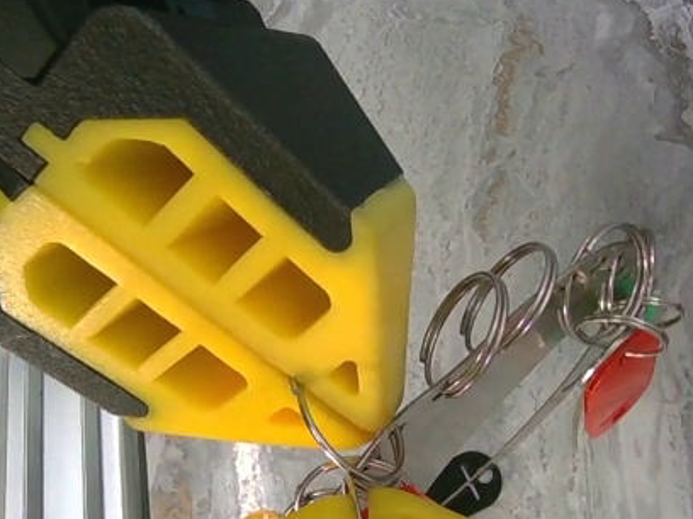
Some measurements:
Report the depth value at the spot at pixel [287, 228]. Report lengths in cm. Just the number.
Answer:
8.3
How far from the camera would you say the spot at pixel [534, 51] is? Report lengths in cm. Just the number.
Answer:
32.4
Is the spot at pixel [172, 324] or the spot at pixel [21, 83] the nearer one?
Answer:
spot at pixel [21, 83]
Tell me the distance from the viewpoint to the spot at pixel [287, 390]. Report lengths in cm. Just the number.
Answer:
9.7
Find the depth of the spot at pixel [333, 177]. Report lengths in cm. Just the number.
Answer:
8.5
